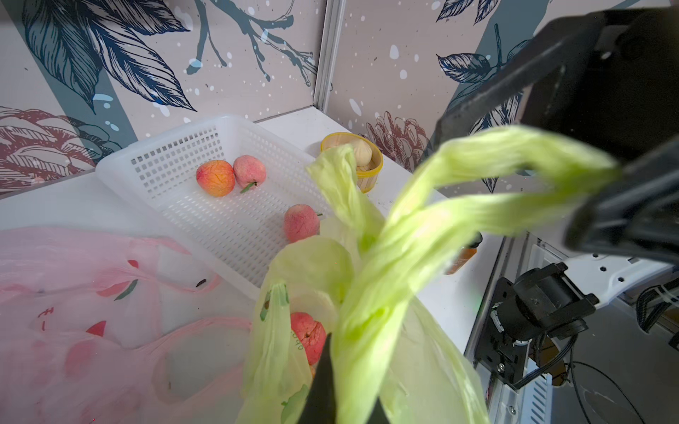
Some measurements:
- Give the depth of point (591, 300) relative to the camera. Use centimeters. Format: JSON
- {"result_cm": 31.1}
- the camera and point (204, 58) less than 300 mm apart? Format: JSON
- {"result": false}
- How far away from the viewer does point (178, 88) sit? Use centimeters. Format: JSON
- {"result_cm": 55.4}
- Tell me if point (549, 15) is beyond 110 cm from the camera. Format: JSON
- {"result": false}
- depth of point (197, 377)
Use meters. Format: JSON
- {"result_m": 0.297}
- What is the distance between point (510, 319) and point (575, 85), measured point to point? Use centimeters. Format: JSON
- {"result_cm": 41.0}
